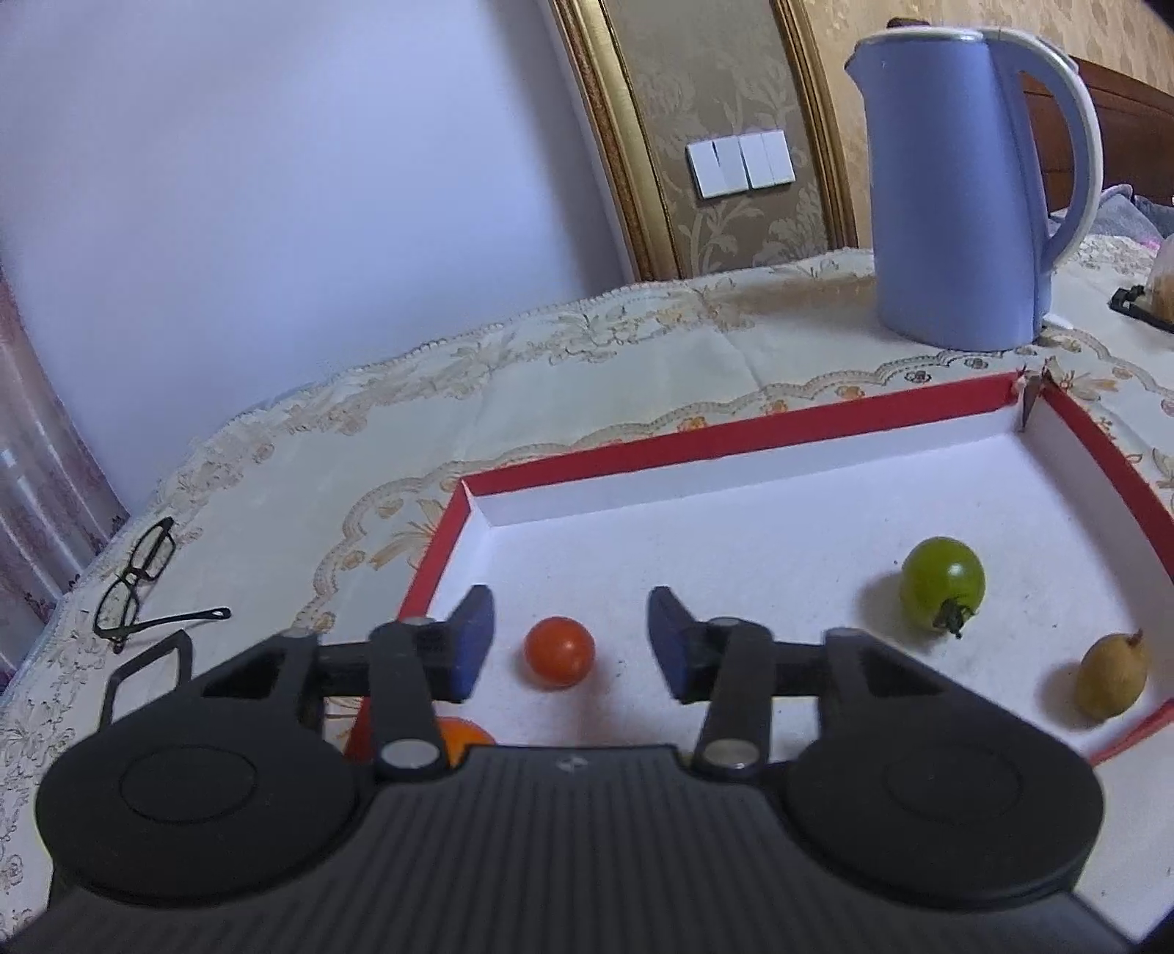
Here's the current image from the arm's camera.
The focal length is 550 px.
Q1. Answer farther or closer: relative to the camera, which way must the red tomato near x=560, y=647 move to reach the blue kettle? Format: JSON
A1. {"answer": "farther"}

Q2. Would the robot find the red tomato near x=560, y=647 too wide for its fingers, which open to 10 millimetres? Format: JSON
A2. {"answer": true}

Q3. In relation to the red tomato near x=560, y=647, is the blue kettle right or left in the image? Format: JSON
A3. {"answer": "right"}

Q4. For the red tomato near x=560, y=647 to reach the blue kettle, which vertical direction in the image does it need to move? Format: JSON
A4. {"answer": "up"}

